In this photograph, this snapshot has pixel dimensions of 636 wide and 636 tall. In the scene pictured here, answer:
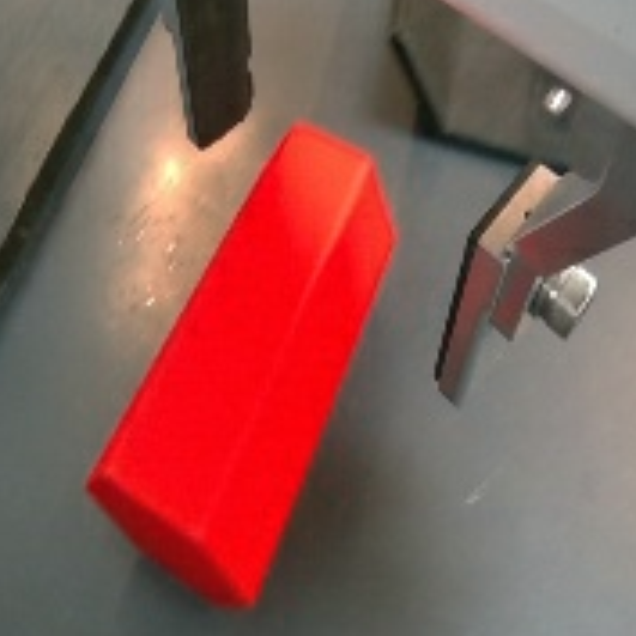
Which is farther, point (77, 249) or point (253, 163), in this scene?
point (253, 163)

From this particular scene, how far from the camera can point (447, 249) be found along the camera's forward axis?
21.8 centimetres

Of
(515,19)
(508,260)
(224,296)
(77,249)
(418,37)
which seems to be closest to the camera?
(515,19)

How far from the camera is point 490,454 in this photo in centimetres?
18.2

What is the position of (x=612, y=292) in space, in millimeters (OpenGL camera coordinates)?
(112, 7, -215)

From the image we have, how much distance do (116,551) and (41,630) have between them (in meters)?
0.024

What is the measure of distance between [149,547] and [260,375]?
5.0 centimetres

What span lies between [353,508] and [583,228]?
0.316 ft

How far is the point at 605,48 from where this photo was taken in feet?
0.211

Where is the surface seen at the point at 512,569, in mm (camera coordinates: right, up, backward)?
(58, -56, -166)

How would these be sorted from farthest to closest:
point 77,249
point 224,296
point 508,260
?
point 77,249 > point 224,296 > point 508,260

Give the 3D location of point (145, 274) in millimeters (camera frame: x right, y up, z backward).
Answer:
(-63, 12, -204)

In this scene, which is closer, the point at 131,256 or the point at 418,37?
the point at 131,256

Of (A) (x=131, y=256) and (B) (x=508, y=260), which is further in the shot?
(A) (x=131, y=256)

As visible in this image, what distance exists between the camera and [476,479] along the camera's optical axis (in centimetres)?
17.8

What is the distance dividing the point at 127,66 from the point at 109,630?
184mm

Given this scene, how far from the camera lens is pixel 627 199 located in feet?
0.308

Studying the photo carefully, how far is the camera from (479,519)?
0.172m

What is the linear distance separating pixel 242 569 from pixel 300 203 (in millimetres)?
78

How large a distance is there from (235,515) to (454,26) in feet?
0.692

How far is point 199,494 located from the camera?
124 millimetres

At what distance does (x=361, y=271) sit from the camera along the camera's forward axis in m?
0.171

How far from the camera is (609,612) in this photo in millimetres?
163
